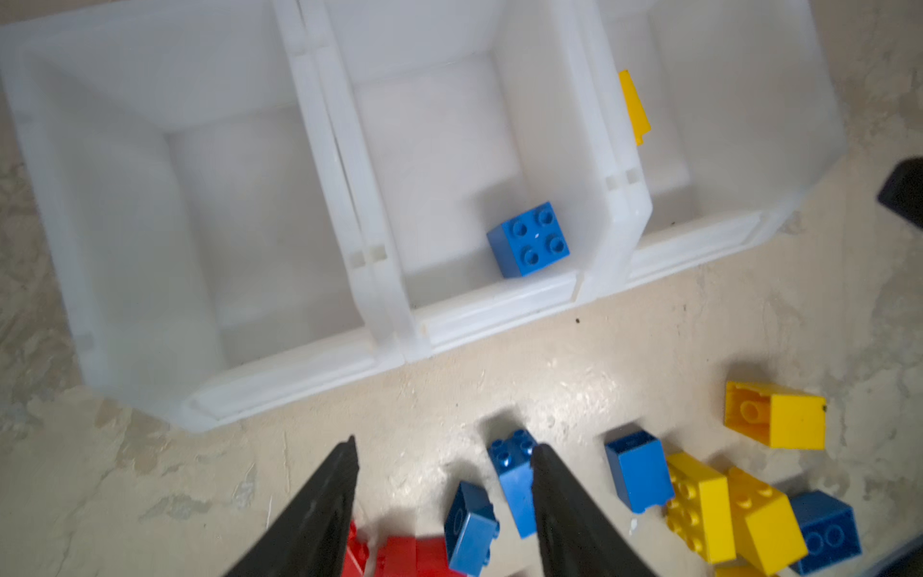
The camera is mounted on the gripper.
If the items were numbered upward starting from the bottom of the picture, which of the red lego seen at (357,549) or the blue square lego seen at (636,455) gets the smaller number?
The red lego.
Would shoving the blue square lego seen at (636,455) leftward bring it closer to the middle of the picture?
Yes.
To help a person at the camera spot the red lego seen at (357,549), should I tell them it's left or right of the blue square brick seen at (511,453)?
Left.
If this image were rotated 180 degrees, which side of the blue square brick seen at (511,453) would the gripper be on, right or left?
Right.
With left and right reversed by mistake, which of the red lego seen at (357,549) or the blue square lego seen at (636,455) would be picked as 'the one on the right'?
The red lego.
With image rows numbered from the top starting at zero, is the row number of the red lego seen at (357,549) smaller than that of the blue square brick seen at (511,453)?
No.
